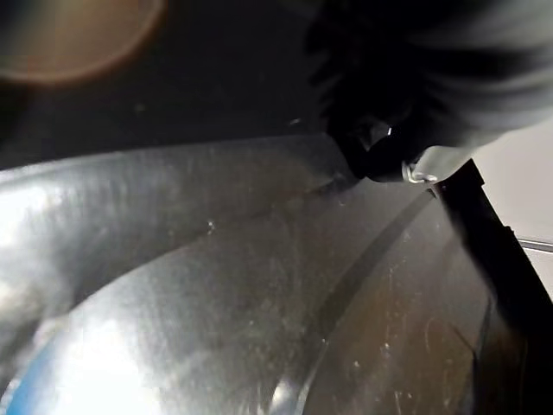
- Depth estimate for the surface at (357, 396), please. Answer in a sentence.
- The surface at (357, 396) lies at roughly 138 millimetres from the camera.
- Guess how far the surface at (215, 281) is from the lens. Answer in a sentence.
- The distance between the camera and the surface at (215, 281) comes out to 106 millimetres.
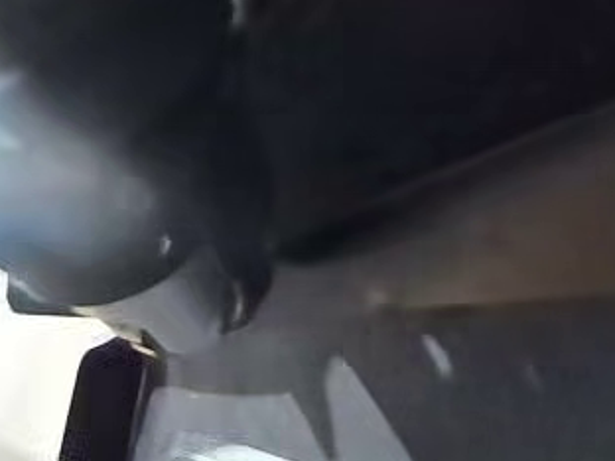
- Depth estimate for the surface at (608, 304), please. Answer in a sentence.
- The surface at (608, 304) lies at roughly 58 millimetres from the camera.
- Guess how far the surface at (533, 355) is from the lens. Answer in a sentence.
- The distance between the camera and the surface at (533, 355) comes out to 63 millimetres.
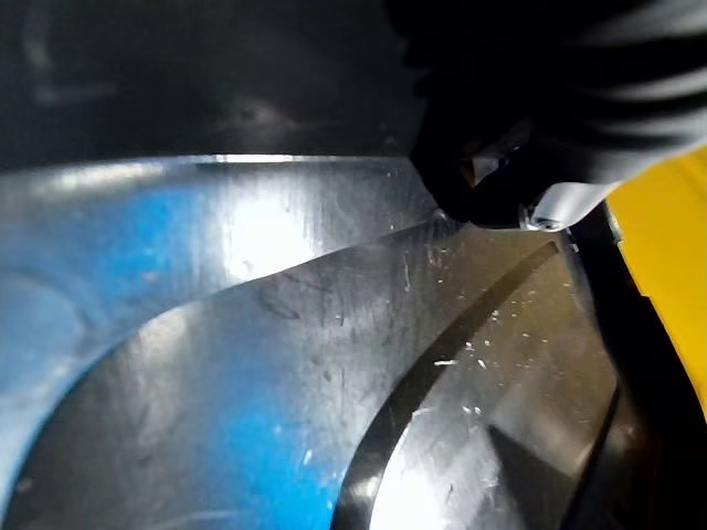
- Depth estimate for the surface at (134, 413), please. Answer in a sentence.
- The surface at (134, 413) lies at roughly 89 millimetres from the camera.
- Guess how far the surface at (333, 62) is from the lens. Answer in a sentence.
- The distance between the camera and the surface at (333, 62) comes out to 86 millimetres.
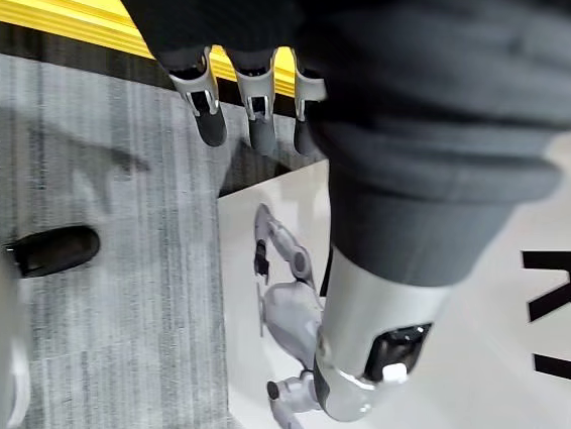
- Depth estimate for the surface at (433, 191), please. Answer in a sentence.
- The surface at (433, 191) lies at roughly 56 millimetres from the camera.
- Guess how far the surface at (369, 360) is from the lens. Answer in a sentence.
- The distance between the camera and the surface at (369, 360) comes out to 94 millimetres.
